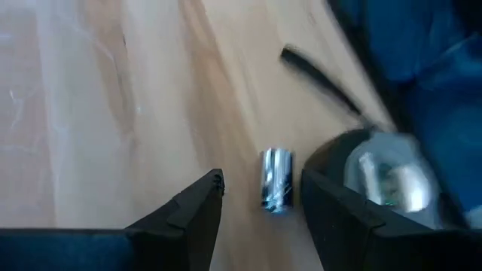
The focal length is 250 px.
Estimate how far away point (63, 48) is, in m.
0.122
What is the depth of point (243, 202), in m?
0.116
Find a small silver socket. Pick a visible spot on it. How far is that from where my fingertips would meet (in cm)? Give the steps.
Where the fingertips would meet: at (265, 180), depth ≈ 11.0 cm
Small silver socket: at (275, 179), depth ≈ 11.1 cm
Ahead = object depth - fingertip depth = 11.1 - 11.0 = 0.1 cm
Right of the fingertips ≈ 0.5 cm
Down from the fingertips ≈ 0.0 cm
Distance = sqrt(ahead^2 + right^2 + down^2) = sqrt(0.1^2 + 0.5^2 + 0.0^2) = 0.5 cm
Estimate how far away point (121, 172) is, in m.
0.107
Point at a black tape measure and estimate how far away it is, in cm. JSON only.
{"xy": [384, 181], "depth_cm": 10.4}
